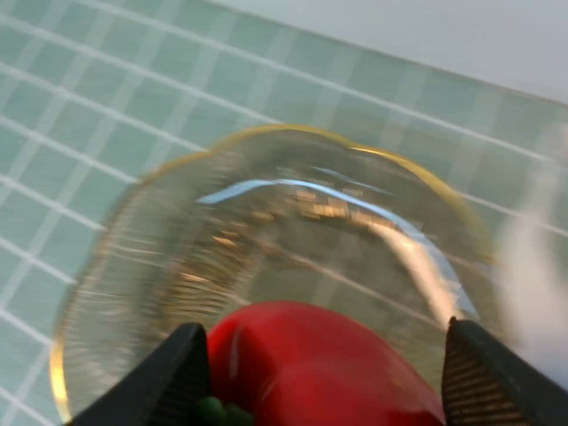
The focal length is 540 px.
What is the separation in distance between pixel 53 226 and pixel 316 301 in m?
0.190

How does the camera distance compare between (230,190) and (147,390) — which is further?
(230,190)

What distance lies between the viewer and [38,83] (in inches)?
16.59

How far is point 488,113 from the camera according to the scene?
0.349 m

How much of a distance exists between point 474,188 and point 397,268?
0.069 meters

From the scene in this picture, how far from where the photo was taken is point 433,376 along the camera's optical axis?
0.957 ft

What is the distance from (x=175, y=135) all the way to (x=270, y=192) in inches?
3.38

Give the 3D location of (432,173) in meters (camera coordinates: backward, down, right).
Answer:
(-0.333, -0.025, 0.093)

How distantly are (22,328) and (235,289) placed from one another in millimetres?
140

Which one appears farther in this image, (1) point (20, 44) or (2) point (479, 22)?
(1) point (20, 44)

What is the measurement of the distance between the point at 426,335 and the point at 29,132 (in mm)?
316

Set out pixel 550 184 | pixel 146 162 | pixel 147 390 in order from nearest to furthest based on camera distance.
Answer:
pixel 147 390, pixel 550 184, pixel 146 162

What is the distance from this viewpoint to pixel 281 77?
0.390 meters

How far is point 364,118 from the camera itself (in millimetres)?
366

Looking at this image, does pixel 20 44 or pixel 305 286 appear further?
pixel 20 44

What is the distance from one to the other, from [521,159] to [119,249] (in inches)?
10.34

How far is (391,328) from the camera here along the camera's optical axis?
30.6cm

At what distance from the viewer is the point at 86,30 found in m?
0.433

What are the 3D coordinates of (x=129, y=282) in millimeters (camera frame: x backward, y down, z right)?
(-346, 45, -99)

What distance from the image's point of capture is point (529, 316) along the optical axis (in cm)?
29.3

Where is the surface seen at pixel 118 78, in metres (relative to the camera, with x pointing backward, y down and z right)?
(-0.411, -0.101, -0.125)

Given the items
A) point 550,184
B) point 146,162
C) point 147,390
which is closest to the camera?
point 147,390

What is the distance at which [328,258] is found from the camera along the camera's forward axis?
0.328 m
